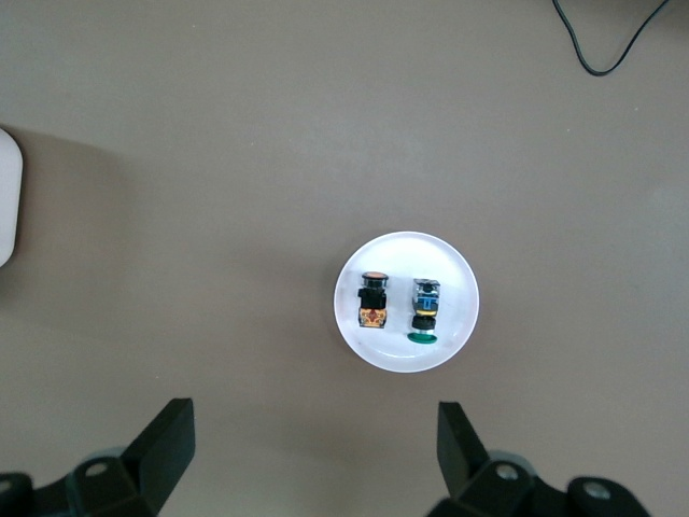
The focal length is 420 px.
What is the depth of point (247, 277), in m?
0.562
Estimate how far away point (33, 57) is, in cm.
53.7
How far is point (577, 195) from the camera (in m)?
0.525
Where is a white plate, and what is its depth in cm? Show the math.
Position in the image: (407, 255)
Endpoints: (334, 302), (478, 302)
Span in the image = 478 - 334 = 144 px
True span ≈ 18.7 cm
Depth = focal length × true span / span in the image = 420 × 18.7 / 144 = 54.5 cm
